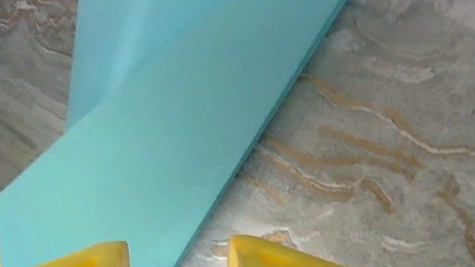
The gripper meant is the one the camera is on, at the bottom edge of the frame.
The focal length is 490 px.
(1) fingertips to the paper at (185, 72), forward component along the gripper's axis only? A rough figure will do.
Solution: 3 centimetres
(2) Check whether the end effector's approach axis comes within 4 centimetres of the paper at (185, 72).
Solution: Yes
